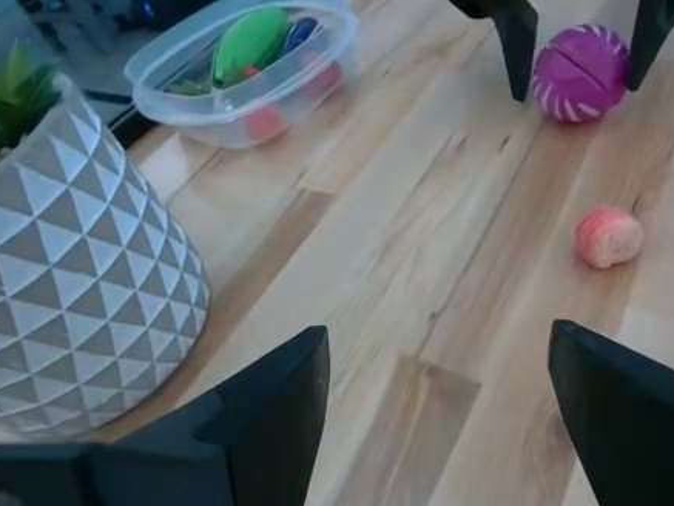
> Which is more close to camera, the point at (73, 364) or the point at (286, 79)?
the point at (73, 364)
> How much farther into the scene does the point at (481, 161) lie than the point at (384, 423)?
about 9.0 centimeters
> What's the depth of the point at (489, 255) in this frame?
about 25.0 centimeters
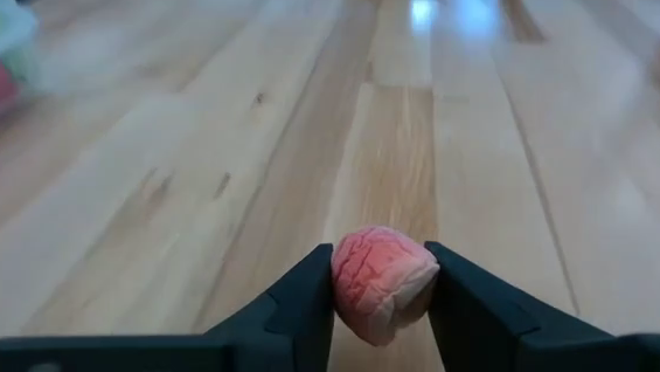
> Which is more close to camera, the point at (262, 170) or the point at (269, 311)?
the point at (269, 311)
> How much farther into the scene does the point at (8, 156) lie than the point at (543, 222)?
about 4.9 centimeters
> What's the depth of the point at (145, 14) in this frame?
about 36.1 centimeters
